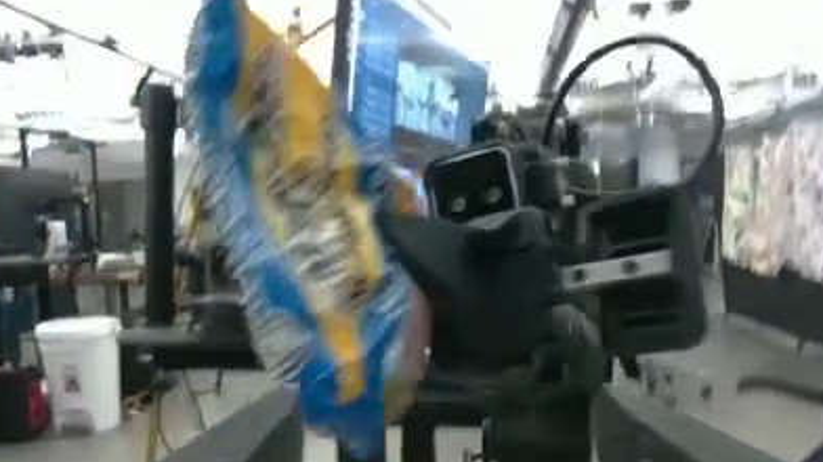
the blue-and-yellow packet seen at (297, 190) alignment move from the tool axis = Left: 39 millimeters; up: 15 millimeters
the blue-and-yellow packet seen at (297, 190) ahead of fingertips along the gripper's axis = 108 millimeters
